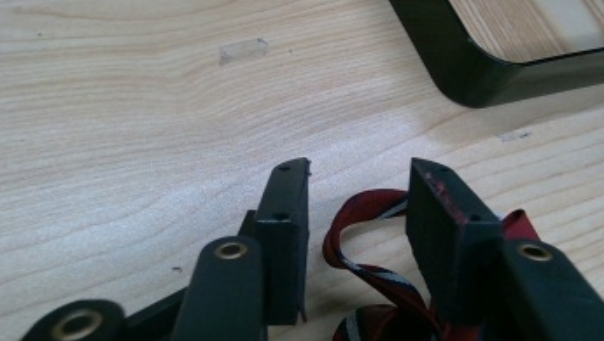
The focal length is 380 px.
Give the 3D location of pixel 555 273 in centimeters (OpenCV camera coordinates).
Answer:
(4.2, 1.7, 6.1)

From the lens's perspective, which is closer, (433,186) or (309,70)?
(433,186)

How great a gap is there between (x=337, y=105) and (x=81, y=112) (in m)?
0.096

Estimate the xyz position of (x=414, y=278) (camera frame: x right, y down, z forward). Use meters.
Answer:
(0.039, 0.038, 0.130)

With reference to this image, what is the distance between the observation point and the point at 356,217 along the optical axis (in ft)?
0.425

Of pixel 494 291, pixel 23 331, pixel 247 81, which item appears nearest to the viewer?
pixel 494 291

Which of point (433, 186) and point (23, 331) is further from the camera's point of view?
point (23, 331)

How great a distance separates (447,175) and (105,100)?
0.123 m

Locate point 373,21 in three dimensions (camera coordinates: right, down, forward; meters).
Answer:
(0.035, -0.073, 0.184)

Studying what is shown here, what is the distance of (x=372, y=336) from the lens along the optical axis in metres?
0.084

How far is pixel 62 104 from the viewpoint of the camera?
0.462 feet

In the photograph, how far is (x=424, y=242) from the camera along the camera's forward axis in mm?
90

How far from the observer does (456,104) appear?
16.9 centimetres

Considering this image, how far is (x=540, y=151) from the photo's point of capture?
0.164 metres

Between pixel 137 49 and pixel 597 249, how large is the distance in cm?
20.3

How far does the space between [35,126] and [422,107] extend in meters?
0.149

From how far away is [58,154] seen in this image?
0.132 metres

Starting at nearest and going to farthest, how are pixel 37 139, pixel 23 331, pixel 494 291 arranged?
pixel 494 291 → pixel 23 331 → pixel 37 139

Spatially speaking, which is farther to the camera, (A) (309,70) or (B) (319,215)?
(A) (309,70)

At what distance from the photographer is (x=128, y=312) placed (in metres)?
0.115

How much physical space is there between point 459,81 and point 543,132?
1.96 inches

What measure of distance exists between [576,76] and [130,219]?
0.197 m

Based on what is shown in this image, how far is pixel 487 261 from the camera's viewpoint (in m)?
0.072
